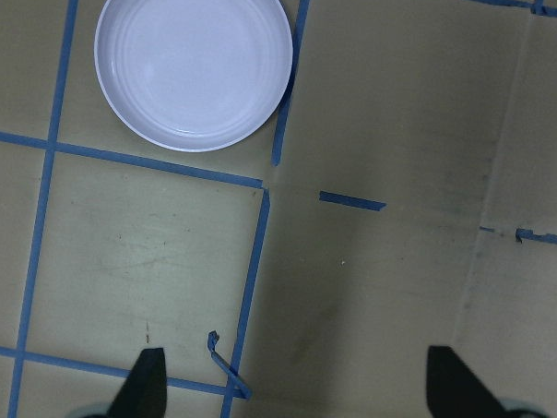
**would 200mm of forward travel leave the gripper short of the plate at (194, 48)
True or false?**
true

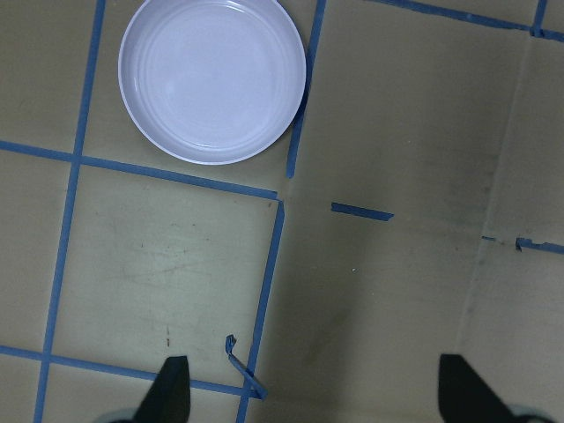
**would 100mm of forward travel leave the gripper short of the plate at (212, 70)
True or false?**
true

